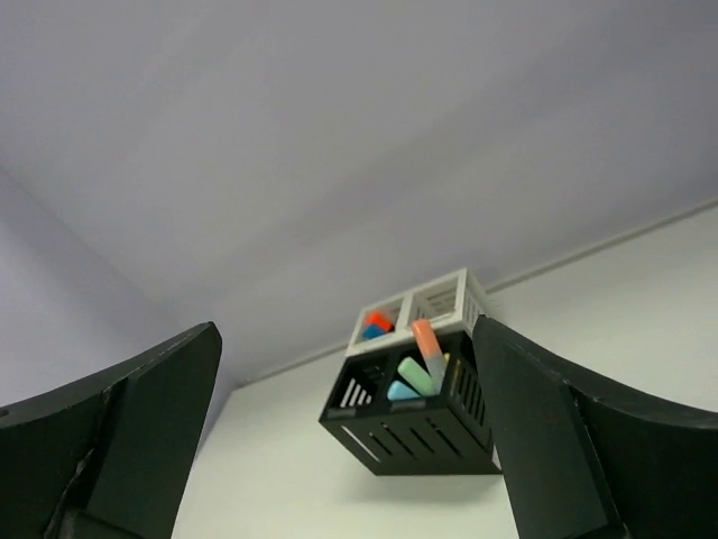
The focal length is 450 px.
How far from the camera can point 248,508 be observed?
704 mm

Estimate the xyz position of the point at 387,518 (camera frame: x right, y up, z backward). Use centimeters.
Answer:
(3.2, -29.7, -53.3)

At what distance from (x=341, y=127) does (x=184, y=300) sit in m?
0.582

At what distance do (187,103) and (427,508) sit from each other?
0.695m

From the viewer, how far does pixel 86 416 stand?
0.255 feet

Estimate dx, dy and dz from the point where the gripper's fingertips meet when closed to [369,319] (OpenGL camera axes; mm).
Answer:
(18, -50, -513)

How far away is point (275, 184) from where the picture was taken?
77.8cm

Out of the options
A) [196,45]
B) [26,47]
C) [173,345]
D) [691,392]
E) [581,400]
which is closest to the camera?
[581,400]

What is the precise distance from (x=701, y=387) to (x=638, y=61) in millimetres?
391

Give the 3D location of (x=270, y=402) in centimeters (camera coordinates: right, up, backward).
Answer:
(-18.8, -27.0, -92.1)

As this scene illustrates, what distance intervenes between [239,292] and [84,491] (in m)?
0.911

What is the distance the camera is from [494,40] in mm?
569

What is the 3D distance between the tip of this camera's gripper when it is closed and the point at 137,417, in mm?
70

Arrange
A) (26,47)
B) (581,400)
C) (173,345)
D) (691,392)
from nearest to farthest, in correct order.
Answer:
(581,400) < (173,345) < (691,392) < (26,47)

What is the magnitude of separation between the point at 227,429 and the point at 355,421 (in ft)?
1.726

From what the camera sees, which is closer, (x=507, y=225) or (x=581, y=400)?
(x=581, y=400)

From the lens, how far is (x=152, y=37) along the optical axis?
0.676m

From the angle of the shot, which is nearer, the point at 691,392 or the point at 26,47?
the point at 691,392

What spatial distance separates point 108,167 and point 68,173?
105mm

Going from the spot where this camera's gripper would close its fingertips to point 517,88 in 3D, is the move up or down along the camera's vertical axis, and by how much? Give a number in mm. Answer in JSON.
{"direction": "up", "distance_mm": 268}

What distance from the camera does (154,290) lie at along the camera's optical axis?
3.375ft

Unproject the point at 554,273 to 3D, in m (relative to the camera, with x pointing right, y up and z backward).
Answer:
(0.303, -0.001, -0.691)

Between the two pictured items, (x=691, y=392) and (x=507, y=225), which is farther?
(x=507, y=225)

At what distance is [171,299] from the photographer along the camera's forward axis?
103.3 centimetres

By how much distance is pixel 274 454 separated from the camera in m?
0.772

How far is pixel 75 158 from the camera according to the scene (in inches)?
33.57

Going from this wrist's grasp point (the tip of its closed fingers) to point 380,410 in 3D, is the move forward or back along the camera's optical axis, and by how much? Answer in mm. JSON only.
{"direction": "forward", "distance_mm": 353}
